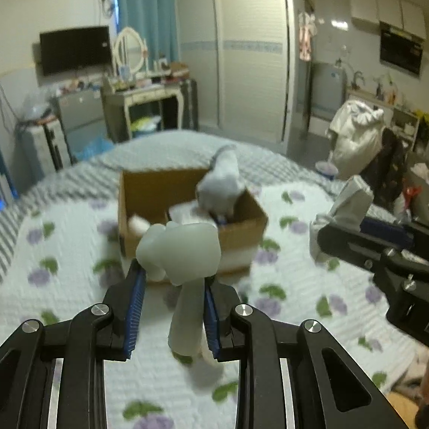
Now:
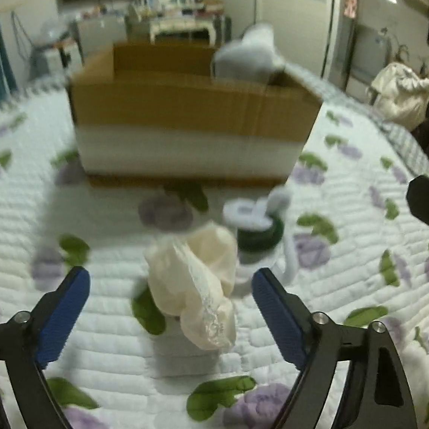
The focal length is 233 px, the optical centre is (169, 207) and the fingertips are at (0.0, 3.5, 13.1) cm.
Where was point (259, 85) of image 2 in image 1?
[229, 206]
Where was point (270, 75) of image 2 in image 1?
[236, 197]
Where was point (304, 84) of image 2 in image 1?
[260, 204]
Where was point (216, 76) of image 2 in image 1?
[200, 201]
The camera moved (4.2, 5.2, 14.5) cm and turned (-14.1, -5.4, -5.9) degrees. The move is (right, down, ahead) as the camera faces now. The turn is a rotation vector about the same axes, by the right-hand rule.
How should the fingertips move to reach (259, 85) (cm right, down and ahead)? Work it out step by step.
Same point in image 1: (229, 206)
Lens distortion: too large to triangulate
Depth by eye: about 21.5 cm
Right of the camera: about 9.9 cm
Down from the camera: about -13.4 cm
Offset = (right, down, depth) - fingertips = (9.9, -13.4, 21.5) - (0.0, 3.5, 13.1) = (9.9, -16.9, 8.4) cm
Would closing now pinch that exact spot? no
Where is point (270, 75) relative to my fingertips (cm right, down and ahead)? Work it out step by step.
Same point in image 1: (236, 197)
Lens distortion: too large to triangulate
Depth by eye: about 20.8 cm
Right of the camera: about 11.2 cm
Down from the camera: about -14.6 cm
Offset = (right, down, depth) - fingertips = (11.2, -14.6, 20.8) - (0.0, 3.5, 13.1) = (11.2, -18.1, 7.7) cm
Would closing now pinch that exact spot? no
